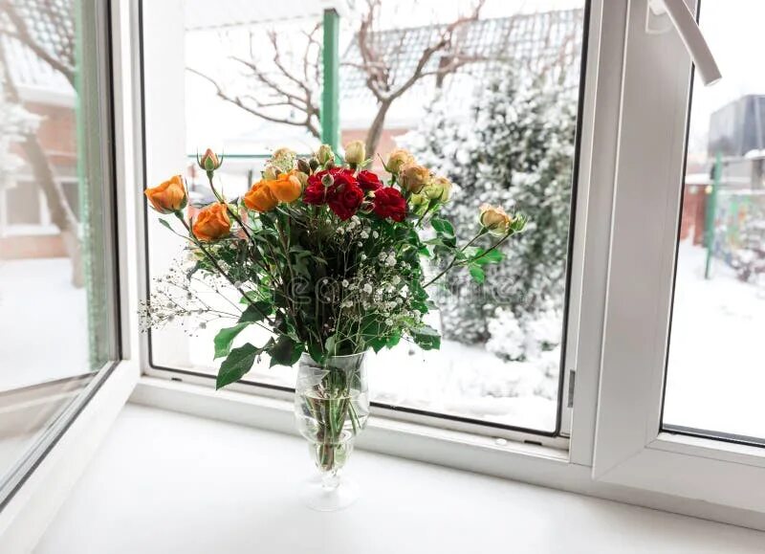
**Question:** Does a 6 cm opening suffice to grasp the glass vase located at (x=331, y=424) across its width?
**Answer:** No

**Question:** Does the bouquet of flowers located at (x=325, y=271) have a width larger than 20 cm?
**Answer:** Yes

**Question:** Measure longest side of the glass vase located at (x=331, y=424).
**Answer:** Roughly 23.3 cm

